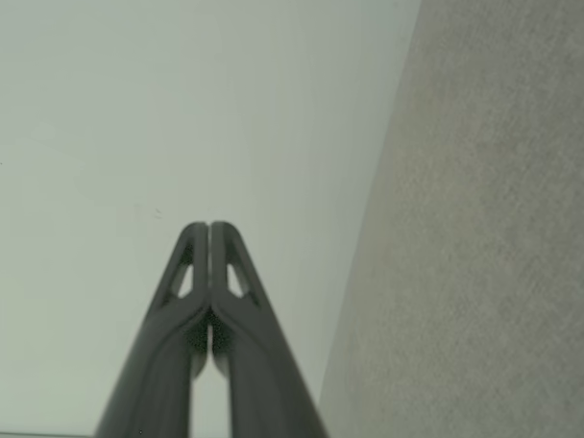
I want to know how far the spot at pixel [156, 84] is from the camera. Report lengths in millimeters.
568 mm.
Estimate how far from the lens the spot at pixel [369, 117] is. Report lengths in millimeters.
634 mm.
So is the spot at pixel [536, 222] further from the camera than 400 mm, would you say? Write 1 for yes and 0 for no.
0
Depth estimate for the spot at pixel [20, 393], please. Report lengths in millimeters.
903 mm.
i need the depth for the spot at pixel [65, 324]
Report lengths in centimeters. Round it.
82 cm.
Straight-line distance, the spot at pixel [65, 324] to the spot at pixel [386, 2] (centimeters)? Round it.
73 cm.
